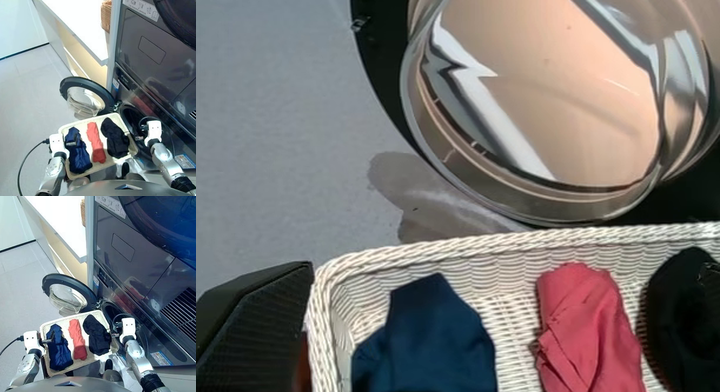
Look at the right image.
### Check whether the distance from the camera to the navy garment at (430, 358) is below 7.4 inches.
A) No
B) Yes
A

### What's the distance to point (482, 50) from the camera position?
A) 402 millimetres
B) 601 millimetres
A

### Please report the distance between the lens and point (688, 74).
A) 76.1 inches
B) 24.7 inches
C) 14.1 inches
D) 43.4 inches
C

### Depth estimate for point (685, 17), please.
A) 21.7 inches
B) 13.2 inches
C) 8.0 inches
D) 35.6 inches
B

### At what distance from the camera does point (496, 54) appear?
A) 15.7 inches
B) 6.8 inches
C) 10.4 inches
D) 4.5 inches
A

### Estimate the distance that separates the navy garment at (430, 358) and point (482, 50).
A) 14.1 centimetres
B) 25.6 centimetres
B

